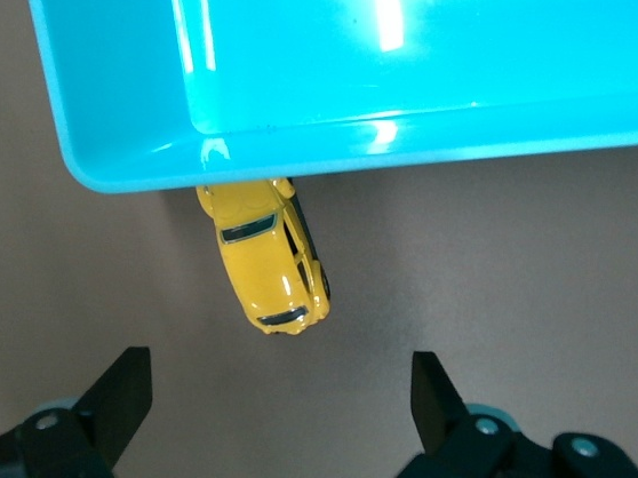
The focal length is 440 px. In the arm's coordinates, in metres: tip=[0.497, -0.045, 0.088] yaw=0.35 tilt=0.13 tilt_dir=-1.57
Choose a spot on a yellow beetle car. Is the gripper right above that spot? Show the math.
Yellow beetle car: at (277, 275)
Spot straight below the gripper: (295, 303)
Error right in the picture ~ -0.008 m
Error up in the picture ~ 0.016 m
Picture right, in the arm's axes = (cos(yaw), sin(yaw)) = (cos(0.35), sin(0.35)) = (0.939, 0.343)
Picture up, in the arm's axes = (-sin(yaw), cos(yaw)) = (-0.343, 0.939)
Move = error right * picture right + error up * picture up = -0.008 * (0.939, 0.343) + 0.016 * (-0.343, 0.939) = (-0.013, 0.012) m
New position = tip + move = (0.497, -0.045) + (-0.013, 0.012) = (0.484, -0.033) m
Length of the move = sqrt((-0.013)**2 + 0.012**2) = 0.018 m
Lined up (within 0.02 m)? 0.018 < 0.02, so yes
